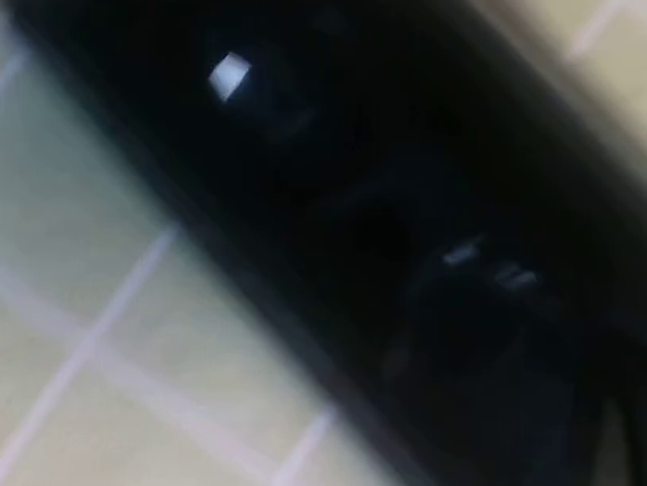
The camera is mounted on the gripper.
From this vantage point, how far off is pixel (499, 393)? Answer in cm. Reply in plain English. Roughly 19.1 centimeters.
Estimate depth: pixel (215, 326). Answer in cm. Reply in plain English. Pixel (215, 326) sits about 19.8 centimeters away.
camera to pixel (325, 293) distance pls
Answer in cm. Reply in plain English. Approximately 19.4 centimeters.
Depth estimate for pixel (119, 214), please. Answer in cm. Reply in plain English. Somewhere near 20.0 centimeters.
